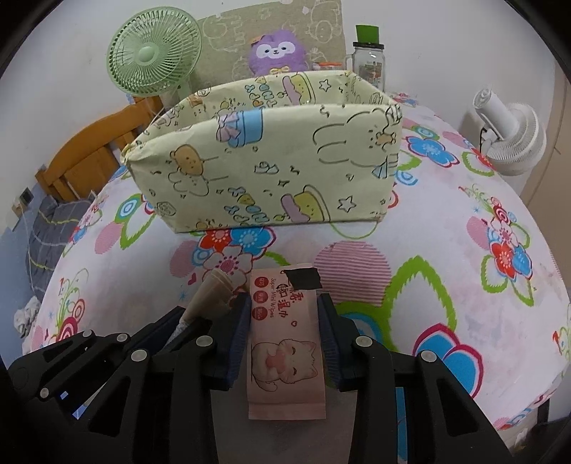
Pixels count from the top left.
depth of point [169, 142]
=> ~0.112 metres.
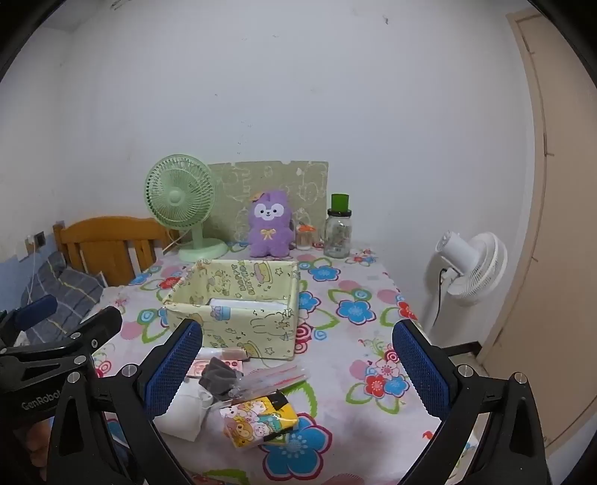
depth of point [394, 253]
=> ~0.827 metres.
